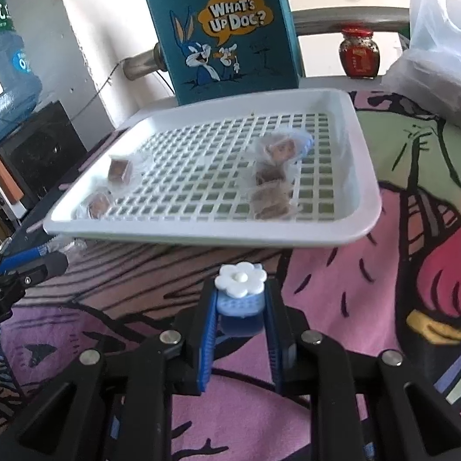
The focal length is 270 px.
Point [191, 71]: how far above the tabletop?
It's 62 mm up.
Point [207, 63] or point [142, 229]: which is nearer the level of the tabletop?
Point [142, 229] is lower.
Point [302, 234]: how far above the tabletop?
It's 34 mm up.
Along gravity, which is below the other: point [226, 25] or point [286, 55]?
Point [286, 55] is lower.
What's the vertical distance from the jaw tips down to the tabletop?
I'd estimate 30 mm.
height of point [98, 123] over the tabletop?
It's 23 mm up.
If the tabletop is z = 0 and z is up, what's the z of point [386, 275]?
It's 0 mm up.
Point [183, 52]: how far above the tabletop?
It's 106 mm up.
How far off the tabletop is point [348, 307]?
Its height is 0 mm.
